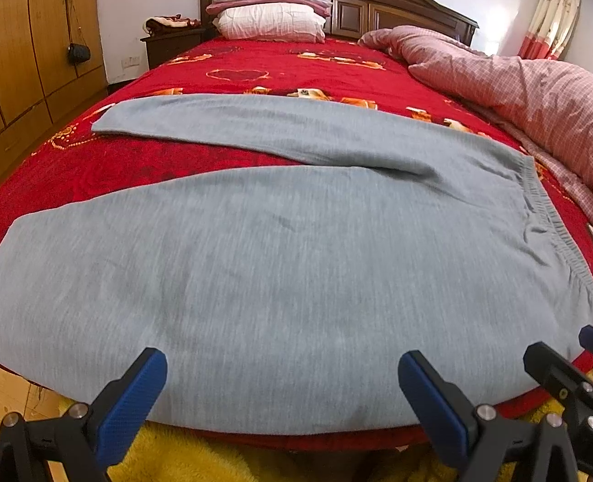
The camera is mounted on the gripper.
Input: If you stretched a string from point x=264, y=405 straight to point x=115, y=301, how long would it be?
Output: 10.7 cm
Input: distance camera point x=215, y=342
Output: 13.4 cm
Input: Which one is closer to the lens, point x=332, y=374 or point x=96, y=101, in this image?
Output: point x=332, y=374
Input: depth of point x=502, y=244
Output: 20.5 cm
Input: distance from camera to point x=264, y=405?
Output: 12.1 cm
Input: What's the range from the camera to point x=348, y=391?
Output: 12.6 cm
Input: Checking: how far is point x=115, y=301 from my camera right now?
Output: 14.0 cm
